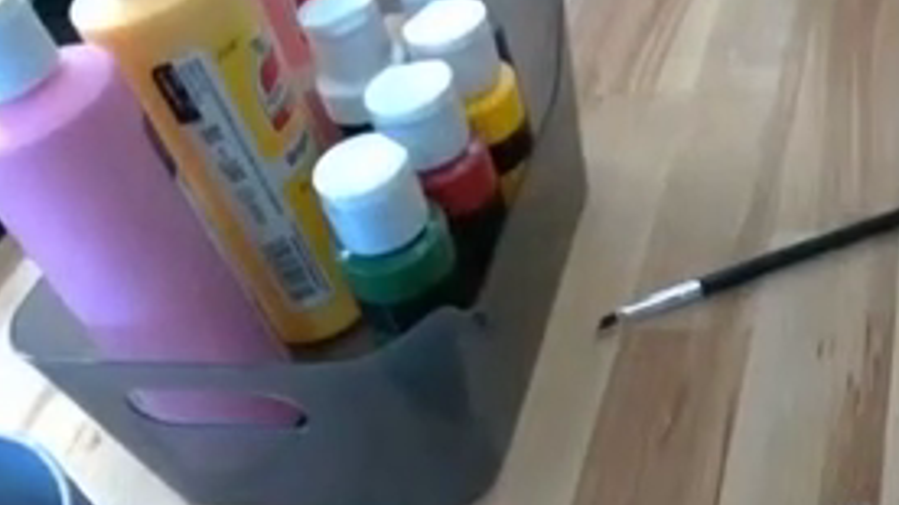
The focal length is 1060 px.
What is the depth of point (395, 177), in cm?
27.8
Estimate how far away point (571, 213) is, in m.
0.396
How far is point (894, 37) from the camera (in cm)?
43.5
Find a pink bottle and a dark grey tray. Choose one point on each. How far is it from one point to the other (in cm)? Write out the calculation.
Pink bottle: at (43, 135), depth ≈ 26.3 cm
Dark grey tray: at (399, 444), depth ≈ 29.8 cm
Offset across the image ≈ 11.6 cm
Depth offset = 29.8 - 26.3 = 3.5 cm
Total distance = sqrt(offset across the image^2 + depth offset^2) = sqrt(11.6^2 + 3.5^2) = 12.1 cm
